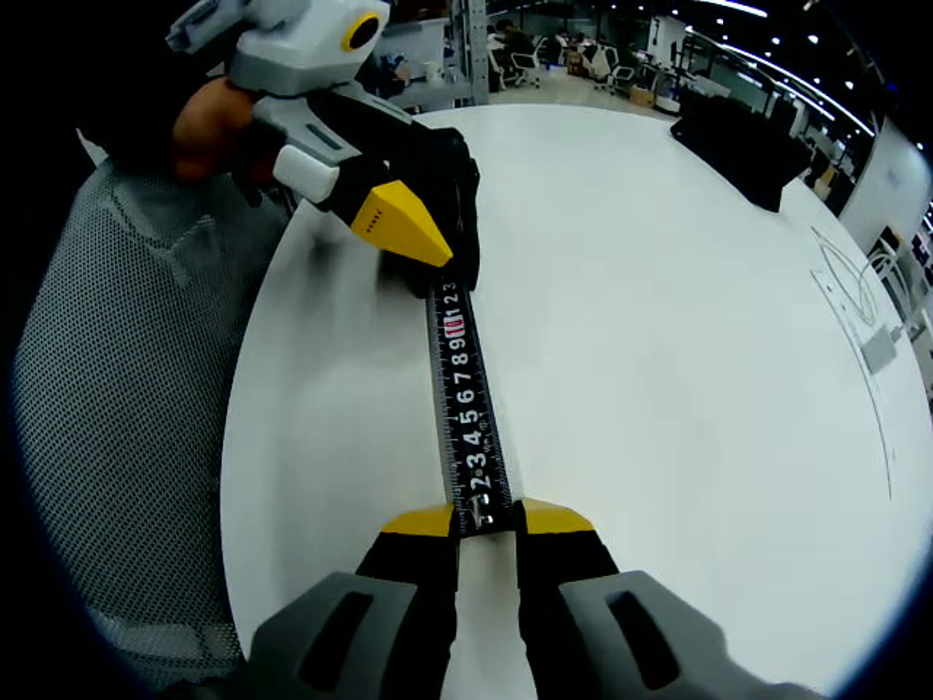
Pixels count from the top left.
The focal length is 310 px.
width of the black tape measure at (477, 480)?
2.3 cm
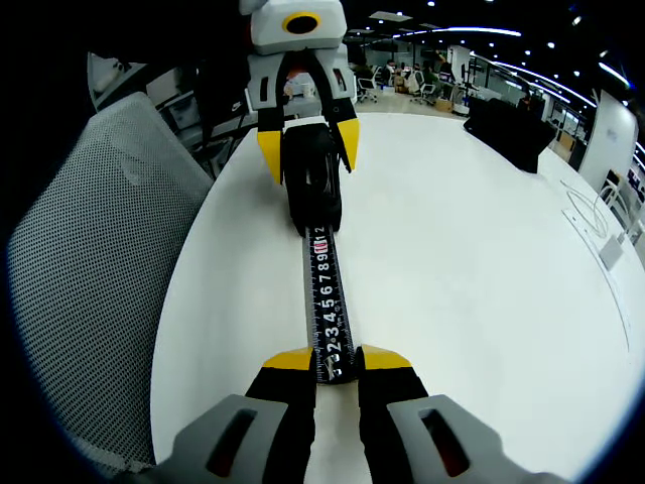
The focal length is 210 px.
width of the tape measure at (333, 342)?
2.3 cm
